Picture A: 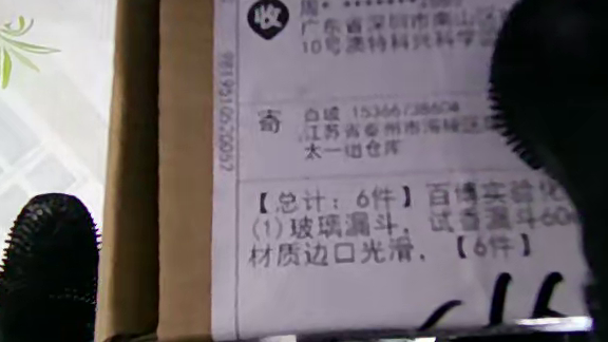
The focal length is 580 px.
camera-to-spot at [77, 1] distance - 24 inches
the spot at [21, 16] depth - 22 inches
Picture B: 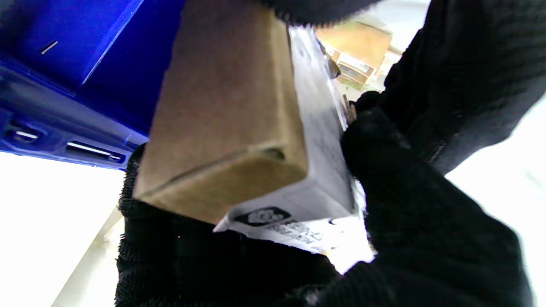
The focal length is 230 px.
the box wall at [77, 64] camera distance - 9 inches
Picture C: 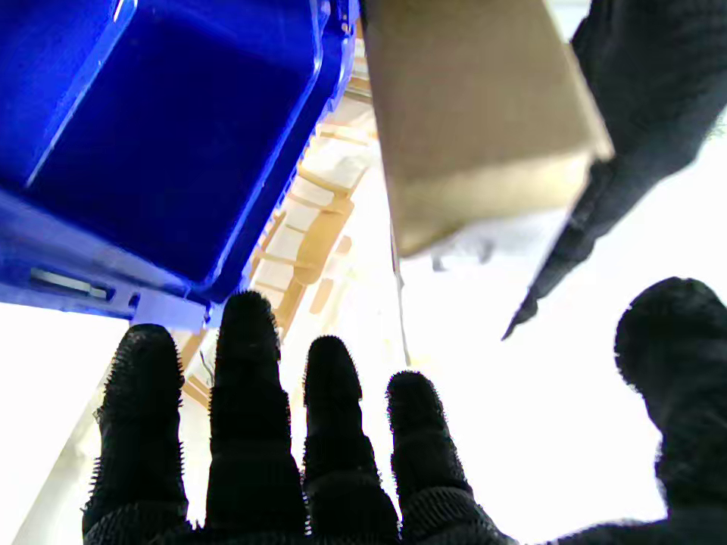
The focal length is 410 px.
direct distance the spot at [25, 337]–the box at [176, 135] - 7 inches
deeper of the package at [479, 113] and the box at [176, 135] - the box
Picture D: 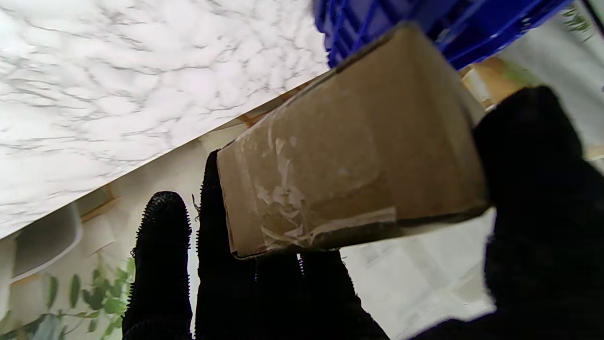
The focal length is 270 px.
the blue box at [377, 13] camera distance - 8 inches
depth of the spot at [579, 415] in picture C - 22 inches
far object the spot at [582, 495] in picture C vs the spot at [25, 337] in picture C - the spot at [582, 495] in picture C
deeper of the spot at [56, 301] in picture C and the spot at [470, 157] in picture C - the spot at [56, 301] in picture C
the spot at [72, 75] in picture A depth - 23 inches
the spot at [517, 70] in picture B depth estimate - 3 inches
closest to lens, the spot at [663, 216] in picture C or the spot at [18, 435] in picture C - the spot at [18, 435] in picture C
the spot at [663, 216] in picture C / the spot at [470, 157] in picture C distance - 32 inches
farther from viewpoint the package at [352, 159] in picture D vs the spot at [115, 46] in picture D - the spot at [115, 46] in picture D
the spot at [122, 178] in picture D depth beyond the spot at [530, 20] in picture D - 10 inches
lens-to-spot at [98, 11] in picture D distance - 8 inches
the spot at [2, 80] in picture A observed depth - 21 inches
